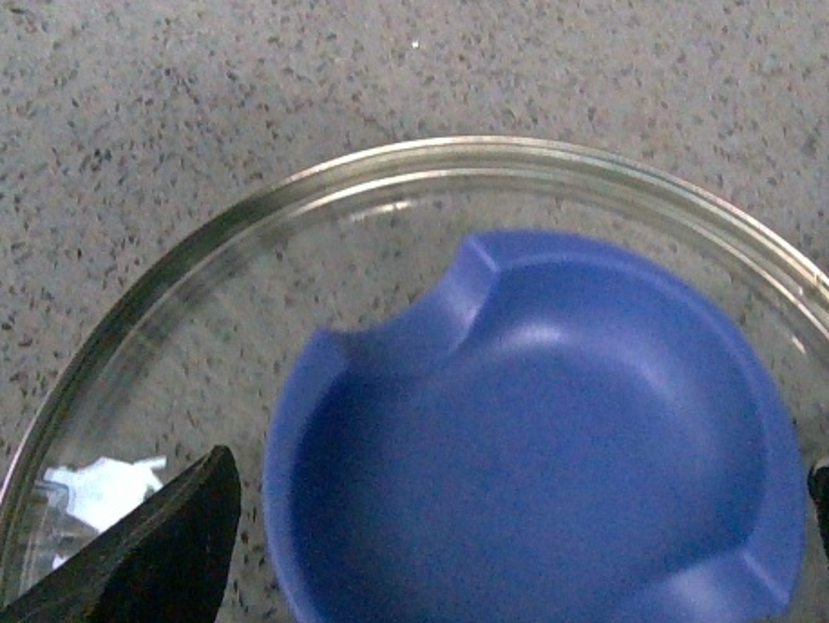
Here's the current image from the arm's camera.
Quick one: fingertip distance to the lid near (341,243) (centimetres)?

Approximately 7.1 cm.

